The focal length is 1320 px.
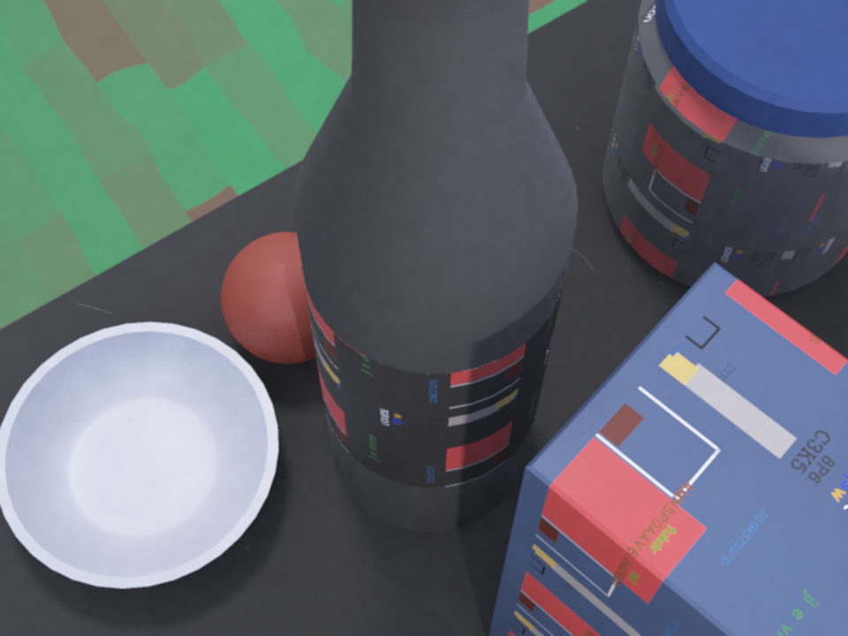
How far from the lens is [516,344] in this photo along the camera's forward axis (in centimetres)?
28.5

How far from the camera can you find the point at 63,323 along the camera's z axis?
16.44 inches

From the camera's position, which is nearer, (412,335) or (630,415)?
(630,415)

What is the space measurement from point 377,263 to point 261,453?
14.2cm

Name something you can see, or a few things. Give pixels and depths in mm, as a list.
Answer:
- bowl (137, 455): 394 mm

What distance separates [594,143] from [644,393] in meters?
0.214

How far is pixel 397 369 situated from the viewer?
28.6 cm

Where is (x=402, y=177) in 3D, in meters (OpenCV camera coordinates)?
(-0.004, -0.026, 0.239)

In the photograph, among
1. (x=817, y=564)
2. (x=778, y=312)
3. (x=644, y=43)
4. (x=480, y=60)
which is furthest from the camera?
(x=644, y=43)

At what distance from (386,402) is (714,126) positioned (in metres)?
0.120

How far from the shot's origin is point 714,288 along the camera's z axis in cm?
25.9

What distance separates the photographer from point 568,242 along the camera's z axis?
0.891ft

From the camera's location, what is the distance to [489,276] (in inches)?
10.14

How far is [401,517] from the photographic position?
0.379 metres

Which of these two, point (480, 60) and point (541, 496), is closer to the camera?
point (480, 60)

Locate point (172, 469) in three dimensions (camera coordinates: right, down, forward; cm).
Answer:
(-7.5, 4.5, 39.2)

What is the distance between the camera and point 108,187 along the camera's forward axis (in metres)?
1.466

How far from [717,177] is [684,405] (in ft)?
0.435
